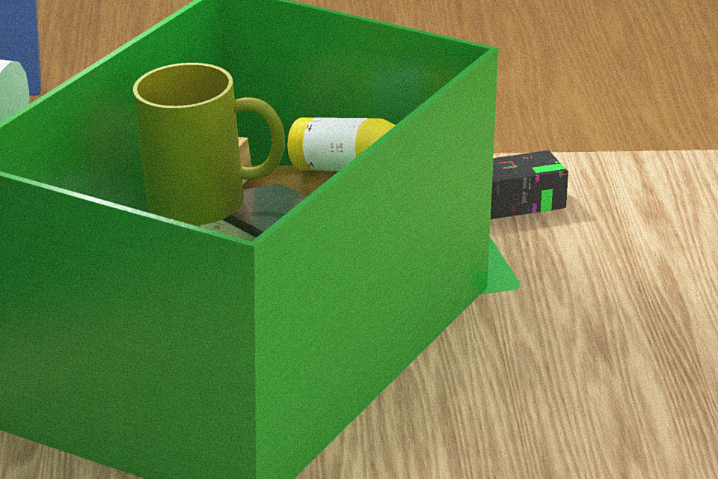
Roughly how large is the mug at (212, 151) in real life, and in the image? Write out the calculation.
Actual size ≈ 12.4 cm
Edge pixels: (202, 63), (221, 219)
Size in the image = sqrt((221 - 202)^2 + (219 - 63)^2) = 157 px
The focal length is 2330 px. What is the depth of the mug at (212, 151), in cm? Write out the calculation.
Depth = focal length * actual size / size in the image = 2330 * 12.4 / 157 = 184.0 cm
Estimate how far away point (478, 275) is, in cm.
193.3
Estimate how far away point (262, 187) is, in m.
1.900
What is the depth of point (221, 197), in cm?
181.0
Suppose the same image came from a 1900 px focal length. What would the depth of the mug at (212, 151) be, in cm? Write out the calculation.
Depth = focal length * actual size / size in the image = 1900 * 12.4 / 157 = 150.1 cm
